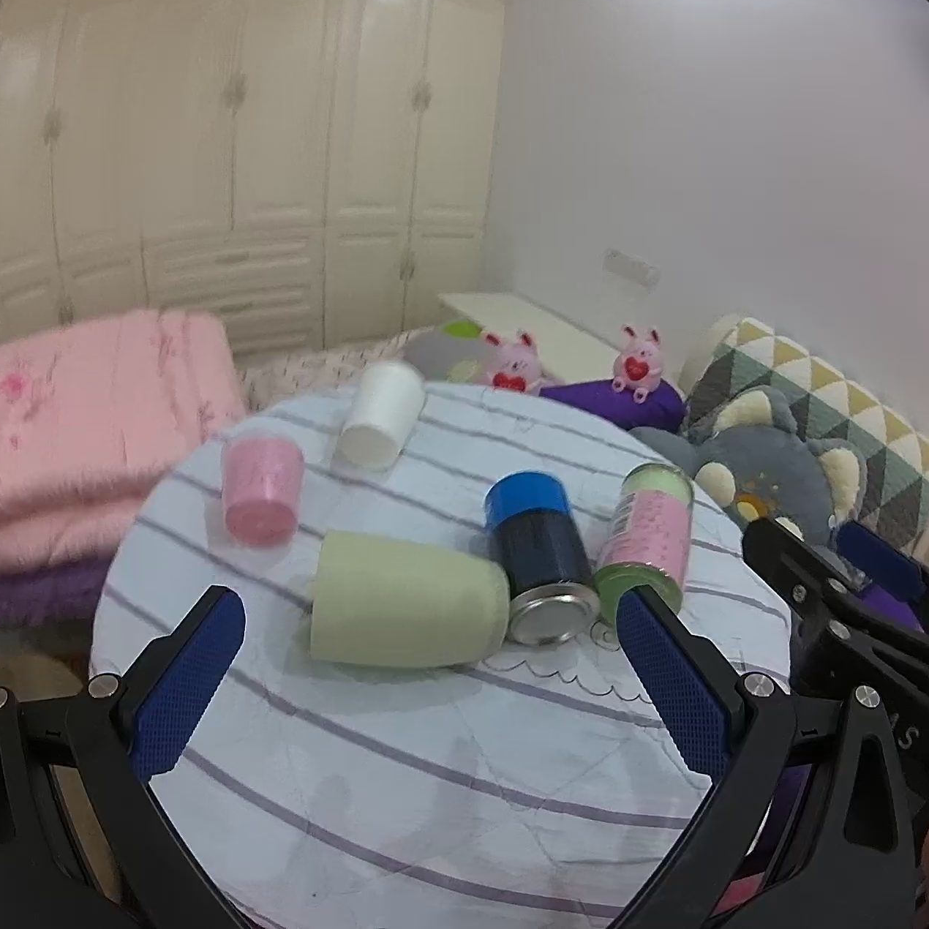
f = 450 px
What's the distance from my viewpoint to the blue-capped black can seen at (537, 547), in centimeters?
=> approx. 26.2 centimeters
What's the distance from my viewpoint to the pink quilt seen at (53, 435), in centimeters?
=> approx. 64.0 centimeters
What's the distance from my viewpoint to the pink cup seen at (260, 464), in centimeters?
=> approx. 30.9 centimeters
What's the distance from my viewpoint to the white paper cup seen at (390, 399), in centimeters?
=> approx. 39.7 centimeters
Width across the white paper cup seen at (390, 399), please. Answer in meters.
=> approx. 0.058 meters
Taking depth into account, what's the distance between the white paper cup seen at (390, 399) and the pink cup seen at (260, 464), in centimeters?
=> approx. 13.7 centimeters
